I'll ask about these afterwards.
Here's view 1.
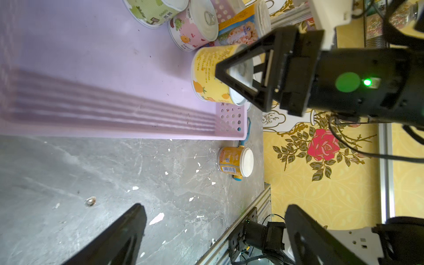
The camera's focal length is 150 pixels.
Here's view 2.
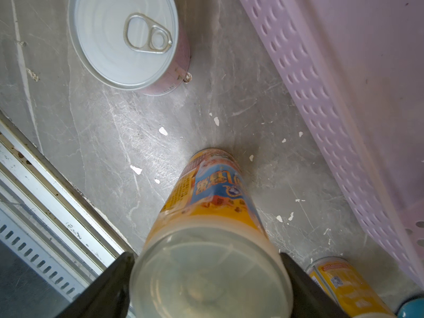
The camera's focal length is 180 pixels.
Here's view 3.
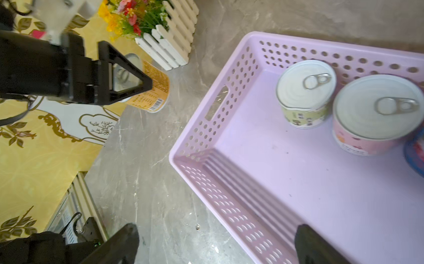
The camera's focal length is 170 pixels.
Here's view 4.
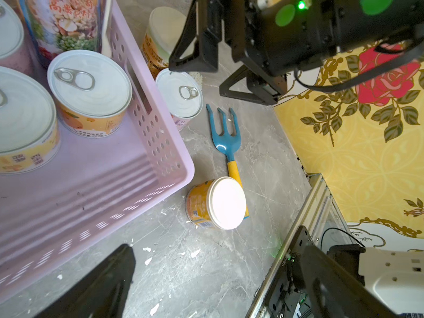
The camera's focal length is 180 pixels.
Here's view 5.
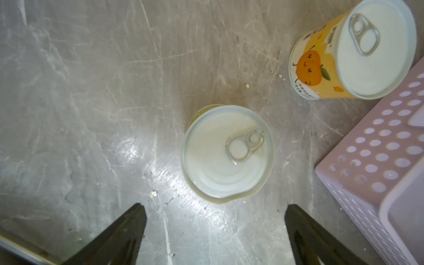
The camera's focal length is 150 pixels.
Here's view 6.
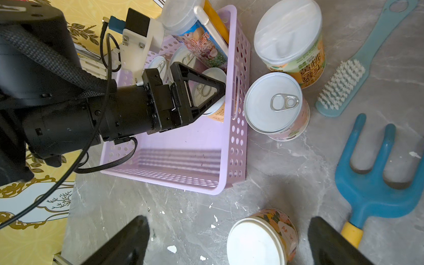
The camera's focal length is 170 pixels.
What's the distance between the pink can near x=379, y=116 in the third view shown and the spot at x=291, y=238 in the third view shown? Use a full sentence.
Measured in 3D, the distance from the pink can near x=379, y=116 in the third view shown to the spot at x=291, y=238 in the third view shown is 17.9 centimeters.

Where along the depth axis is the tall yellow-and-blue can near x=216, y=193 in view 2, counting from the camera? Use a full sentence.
The tall yellow-and-blue can near x=216, y=193 in view 2 has a depth from the camera of 9.8 centimeters.

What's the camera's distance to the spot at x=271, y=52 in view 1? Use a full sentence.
As far as I can tell, the spot at x=271, y=52 in view 1 is 13.2 centimeters from the camera.

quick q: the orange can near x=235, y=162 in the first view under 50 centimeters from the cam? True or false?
True

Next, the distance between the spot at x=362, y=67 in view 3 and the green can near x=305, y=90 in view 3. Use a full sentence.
A string stretched from the spot at x=362, y=67 in view 3 to the green can near x=305, y=90 in view 3 would measure 6.4 centimeters.

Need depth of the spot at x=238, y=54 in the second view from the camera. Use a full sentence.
The depth at the spot at x=238, y=54 in the second view is 18.0 centimeters.

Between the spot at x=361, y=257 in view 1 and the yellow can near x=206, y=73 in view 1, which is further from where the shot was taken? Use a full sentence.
Comparing the spot at x=361, y=257 in view 1 and the yellow can near x=206, y=73 in view 1, the more distant object is the spot at x=361, y=257 in view 1.

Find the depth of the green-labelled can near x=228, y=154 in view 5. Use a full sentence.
In camera coordinates, the green-labelled can near x=228, y=154 in view 5 has a depth of 11.6 centimeters.

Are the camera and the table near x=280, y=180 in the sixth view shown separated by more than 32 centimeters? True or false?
False

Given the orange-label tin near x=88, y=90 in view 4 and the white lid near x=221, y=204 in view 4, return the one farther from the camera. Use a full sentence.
Comparing the orange-label tin near x=88, y=90 in view 4 with the white lid near x=221, y=204 in view 4, the object at greater depth is the white lid.

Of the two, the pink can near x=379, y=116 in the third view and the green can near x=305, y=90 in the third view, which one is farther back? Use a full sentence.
Out of the pink can near x=379, y=116 in the third view and the green can near x=305, y=90 in the third view, the one further from the camera is the green can.

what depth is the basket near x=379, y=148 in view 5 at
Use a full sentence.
Along the camera's viewing axis, the basket near x=379, y=148 in view 5 is 15.0 centimeters out.

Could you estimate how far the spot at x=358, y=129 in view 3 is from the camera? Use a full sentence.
Looking through the camera, the spot at x=358, y=129 in view 3 is about 19.1 centimeters away.

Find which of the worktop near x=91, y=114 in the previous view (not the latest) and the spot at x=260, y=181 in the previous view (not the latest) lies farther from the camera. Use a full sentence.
From the camera's viewpoint, the farther of the worktop near x=91, y=114 in the previous view (not the latest) and the spot at x=260, y=181 in the previous view (not the latest) is the worktop near x=91, y=114 in the previous view (not the latest).

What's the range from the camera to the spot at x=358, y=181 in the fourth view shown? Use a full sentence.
The spot at x=358, y=181 in the fourth view shown has a depth from the camera of 51.5 centimeters.

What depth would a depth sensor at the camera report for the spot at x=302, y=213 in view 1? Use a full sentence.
As far as I can tell, the spot at x=302, y=213 in view 1 is 7.9 centimeters from the camera.

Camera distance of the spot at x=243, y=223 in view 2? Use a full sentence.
The distance from the camera to the spot at x=243, y=223 in view 2 is 7.8 centimeters.

